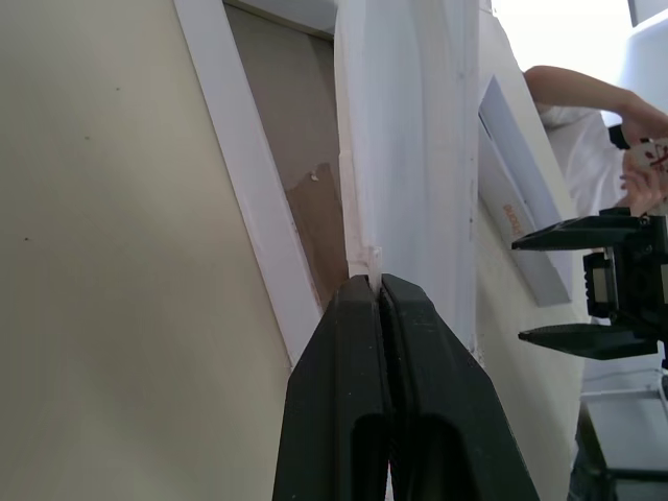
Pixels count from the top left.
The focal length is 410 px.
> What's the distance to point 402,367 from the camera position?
6.5 centimetres
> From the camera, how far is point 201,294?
13.4 centimetres
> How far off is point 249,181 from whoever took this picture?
15.3 centimetres
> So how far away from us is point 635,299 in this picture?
22.0 centimetres
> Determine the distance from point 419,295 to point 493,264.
25.4 centimetres
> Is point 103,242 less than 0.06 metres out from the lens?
no
